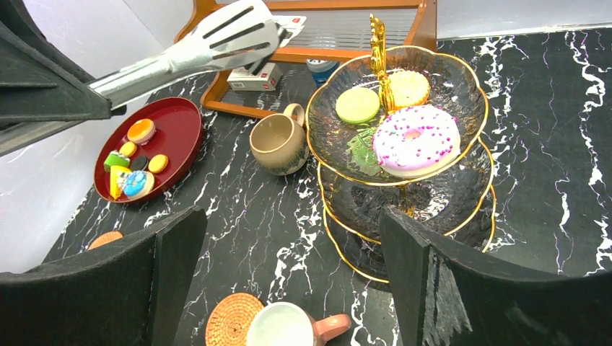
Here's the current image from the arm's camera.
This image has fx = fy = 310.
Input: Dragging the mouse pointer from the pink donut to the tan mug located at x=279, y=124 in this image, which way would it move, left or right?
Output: Left
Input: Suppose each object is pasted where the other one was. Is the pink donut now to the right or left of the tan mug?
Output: Left
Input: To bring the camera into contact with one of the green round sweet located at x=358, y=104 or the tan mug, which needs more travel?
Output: The tan mug
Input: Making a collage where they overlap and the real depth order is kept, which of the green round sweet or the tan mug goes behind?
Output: The tan mug
